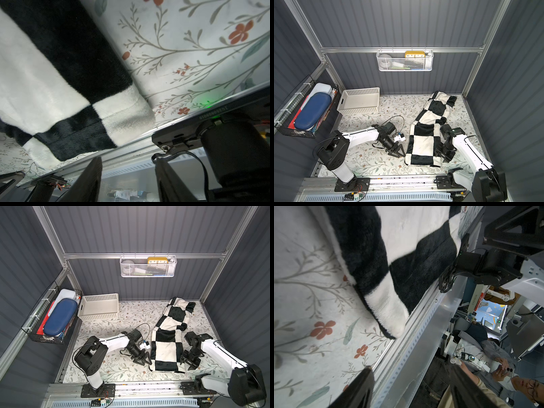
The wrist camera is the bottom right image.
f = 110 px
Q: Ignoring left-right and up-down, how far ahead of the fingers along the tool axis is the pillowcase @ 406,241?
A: 82 mm in the pointing direction.
